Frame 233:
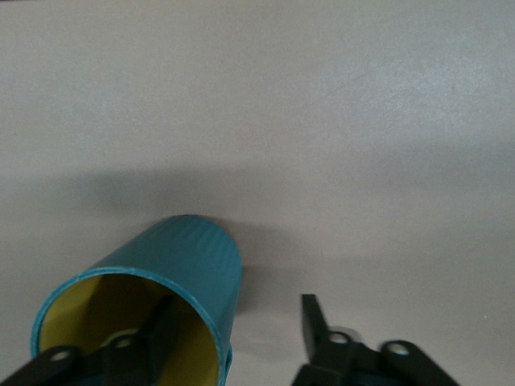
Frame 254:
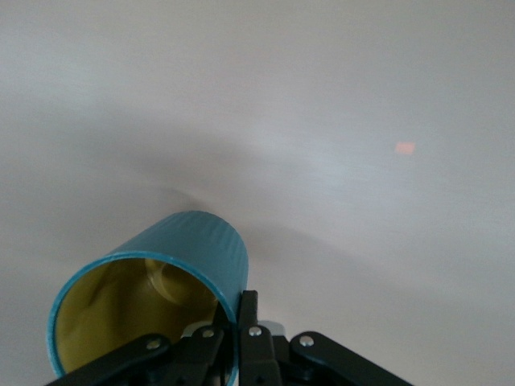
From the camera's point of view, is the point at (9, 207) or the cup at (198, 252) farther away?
point at (9, 207)
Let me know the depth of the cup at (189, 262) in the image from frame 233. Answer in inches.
5.8
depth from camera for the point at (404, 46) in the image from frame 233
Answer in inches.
7.4
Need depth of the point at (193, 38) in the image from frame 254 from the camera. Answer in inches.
10.9
